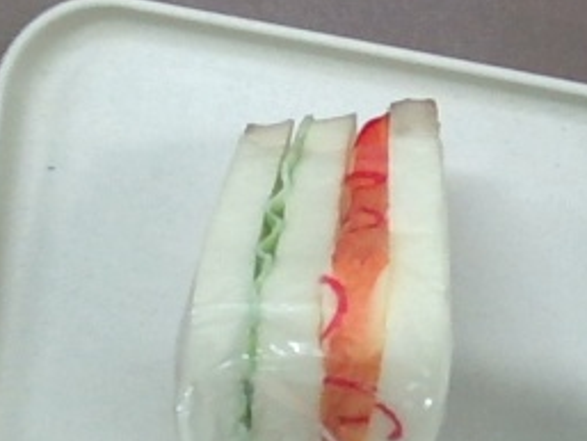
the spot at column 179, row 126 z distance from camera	27 cm
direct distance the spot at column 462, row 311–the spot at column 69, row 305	12 cm
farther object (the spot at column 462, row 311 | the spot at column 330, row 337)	the spot at column 462, row 311
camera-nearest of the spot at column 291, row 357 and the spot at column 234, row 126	the spot at column 291, row 357
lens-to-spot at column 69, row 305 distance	28 cm
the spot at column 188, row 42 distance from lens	27 cm
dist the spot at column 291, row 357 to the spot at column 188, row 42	15 cm
